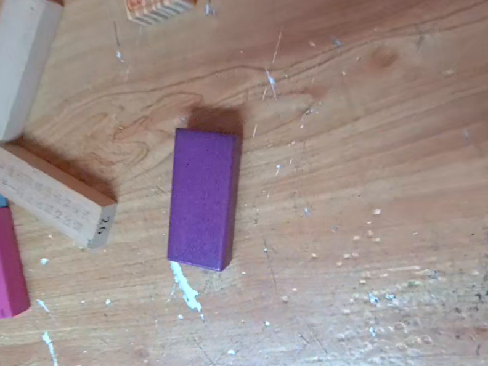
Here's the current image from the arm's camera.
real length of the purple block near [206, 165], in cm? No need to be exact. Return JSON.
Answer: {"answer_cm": 6}
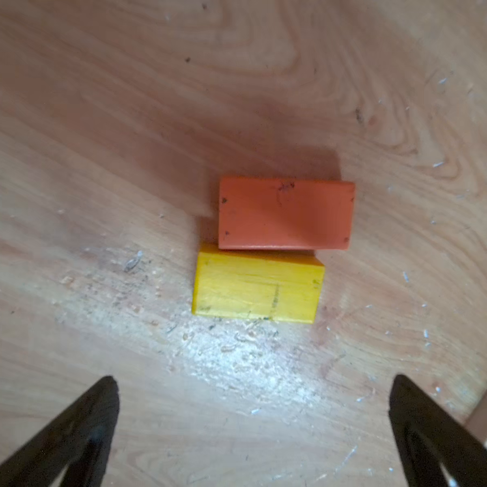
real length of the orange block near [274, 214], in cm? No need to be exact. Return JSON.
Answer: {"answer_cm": 6}
